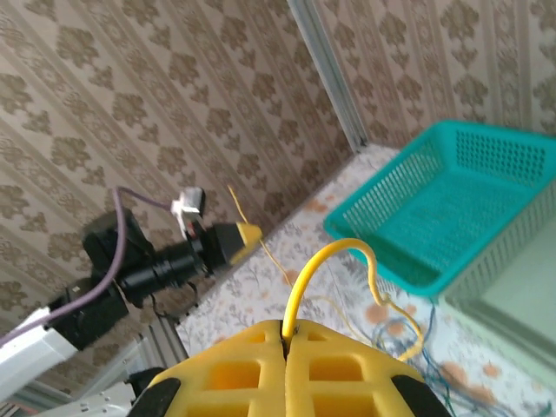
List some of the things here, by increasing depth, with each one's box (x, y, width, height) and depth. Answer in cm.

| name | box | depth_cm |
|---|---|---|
| light green plastic basket | [440, 180, 116, 209] | 50.3 |
| teal plastic basket | [324, 121, 232, 178] | 68.0 |

